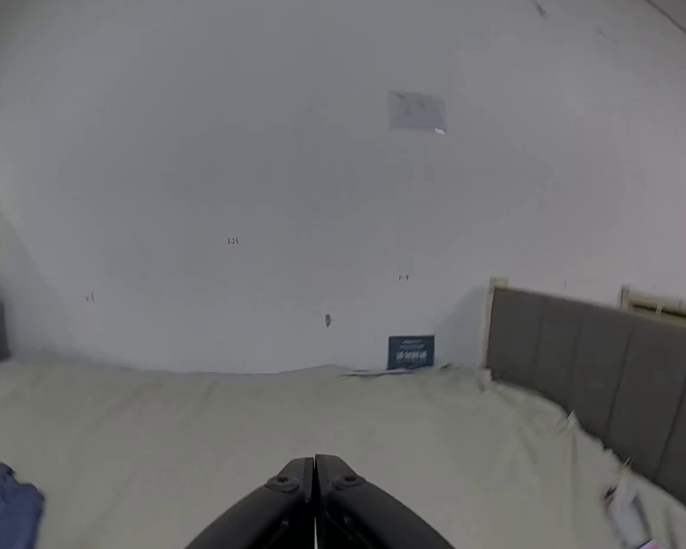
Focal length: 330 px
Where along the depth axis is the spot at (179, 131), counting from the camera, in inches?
approximately 43.8 in
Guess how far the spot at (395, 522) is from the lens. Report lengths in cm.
approximately 6.1 cm
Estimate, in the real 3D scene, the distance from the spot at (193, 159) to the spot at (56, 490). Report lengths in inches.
approximately 43.9 in
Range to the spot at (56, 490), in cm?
approximately 33.9 cm
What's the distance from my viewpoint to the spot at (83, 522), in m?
approximately 0.295 m
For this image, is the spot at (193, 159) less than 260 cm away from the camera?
yes
